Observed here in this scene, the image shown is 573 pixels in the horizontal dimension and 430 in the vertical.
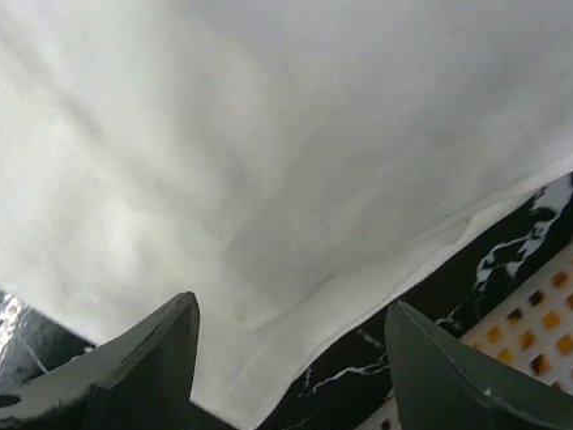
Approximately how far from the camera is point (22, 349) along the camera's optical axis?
20.6cm

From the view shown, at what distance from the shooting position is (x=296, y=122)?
15.8cm

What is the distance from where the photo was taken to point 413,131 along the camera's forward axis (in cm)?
16.2

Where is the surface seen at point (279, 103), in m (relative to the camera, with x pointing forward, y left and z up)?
(0.154, 0.002, 0.033)

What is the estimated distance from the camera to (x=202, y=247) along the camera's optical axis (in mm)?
182

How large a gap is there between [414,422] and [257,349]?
10.5cm

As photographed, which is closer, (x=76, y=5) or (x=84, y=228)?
(x=76, y=5)

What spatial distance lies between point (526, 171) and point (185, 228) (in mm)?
119

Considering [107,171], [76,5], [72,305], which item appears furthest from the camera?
[72,305]

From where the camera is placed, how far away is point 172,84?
0.490ft

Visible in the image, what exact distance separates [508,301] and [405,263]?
0.046 meters

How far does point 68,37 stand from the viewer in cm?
14.2

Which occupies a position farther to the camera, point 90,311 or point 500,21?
point 90,311

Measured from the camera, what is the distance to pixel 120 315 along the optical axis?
0.640 ft

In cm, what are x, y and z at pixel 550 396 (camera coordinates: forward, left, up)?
(7.6, -4.1, -2.8)

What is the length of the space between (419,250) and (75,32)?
0.132 m

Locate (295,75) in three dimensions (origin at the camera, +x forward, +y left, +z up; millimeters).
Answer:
(150, -3, 40)

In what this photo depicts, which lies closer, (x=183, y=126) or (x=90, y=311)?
(x=183, y=126)

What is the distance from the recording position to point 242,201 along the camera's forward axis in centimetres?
17.2

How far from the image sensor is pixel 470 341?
0.201m

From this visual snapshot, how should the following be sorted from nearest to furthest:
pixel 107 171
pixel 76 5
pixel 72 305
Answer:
pixel 76 5 → pixel 107 171 → pixel 72 305

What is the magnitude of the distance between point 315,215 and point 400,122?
4.2 cm

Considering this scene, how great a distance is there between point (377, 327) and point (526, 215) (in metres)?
0.075
